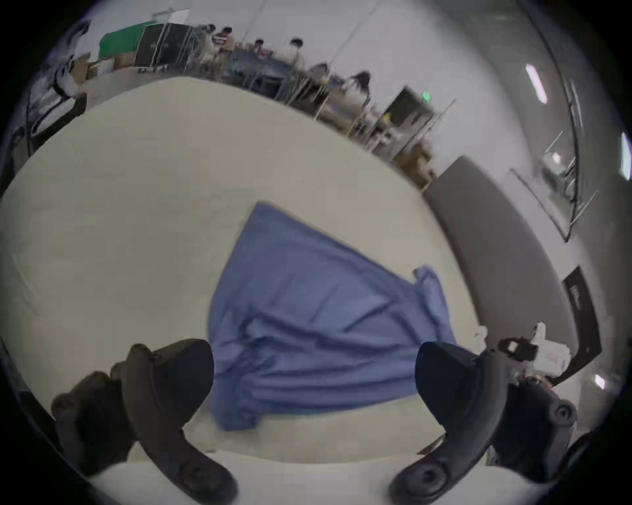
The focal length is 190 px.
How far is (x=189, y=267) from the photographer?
213mm

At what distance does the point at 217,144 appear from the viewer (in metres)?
0.378

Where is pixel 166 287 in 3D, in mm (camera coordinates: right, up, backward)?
(-187, -42, -182)

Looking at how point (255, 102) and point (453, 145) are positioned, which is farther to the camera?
point (453, 145)

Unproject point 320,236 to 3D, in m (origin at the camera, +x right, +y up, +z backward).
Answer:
(0.008, 0.033, -0.378)

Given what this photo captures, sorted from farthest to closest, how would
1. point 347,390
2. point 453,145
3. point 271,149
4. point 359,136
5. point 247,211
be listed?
1. point 453,145
2. point 359,136
3. point 271,149
4. point 247,211
5. point 347,390

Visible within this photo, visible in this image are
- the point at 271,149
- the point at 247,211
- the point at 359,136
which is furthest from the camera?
the point at 359,136

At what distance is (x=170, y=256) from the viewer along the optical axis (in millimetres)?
204

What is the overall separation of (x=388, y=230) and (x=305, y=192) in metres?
0.299

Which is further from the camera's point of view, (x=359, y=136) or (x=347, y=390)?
(x=359, y=136)

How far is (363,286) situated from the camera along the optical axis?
0.361 metres

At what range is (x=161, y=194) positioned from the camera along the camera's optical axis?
237mm

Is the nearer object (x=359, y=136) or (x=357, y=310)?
(x=357, y=310)

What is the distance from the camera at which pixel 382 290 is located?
0.386 metres

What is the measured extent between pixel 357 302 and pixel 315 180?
353mm

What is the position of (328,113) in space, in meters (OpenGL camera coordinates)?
(0.166, 1.942, -2.135)

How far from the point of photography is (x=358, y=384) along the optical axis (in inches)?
9.40

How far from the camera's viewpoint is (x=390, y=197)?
0.784 m

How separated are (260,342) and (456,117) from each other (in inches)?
297.65

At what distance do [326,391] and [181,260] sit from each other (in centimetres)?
26.6

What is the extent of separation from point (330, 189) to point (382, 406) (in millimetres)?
527

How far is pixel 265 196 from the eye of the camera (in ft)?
1.186

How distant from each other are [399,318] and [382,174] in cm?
87.1
